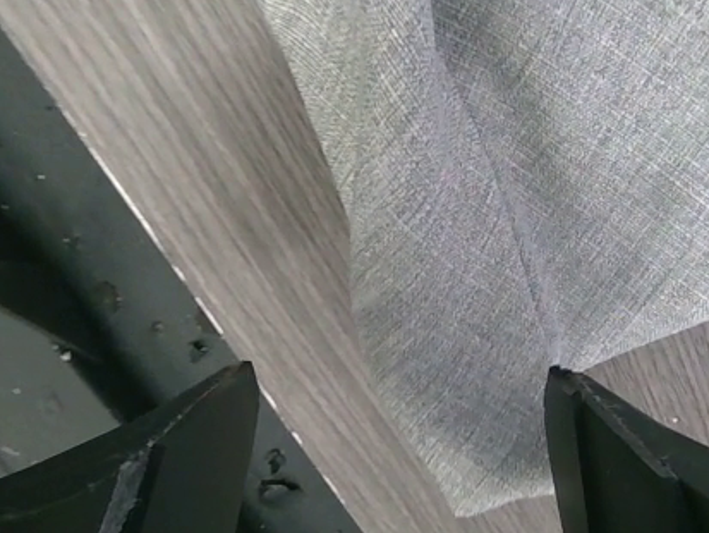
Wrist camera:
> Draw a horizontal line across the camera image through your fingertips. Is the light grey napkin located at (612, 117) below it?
no
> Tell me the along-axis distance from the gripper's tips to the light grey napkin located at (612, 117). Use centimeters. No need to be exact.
6 centimeters
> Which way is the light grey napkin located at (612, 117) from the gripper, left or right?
right
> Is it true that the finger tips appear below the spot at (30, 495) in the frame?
no
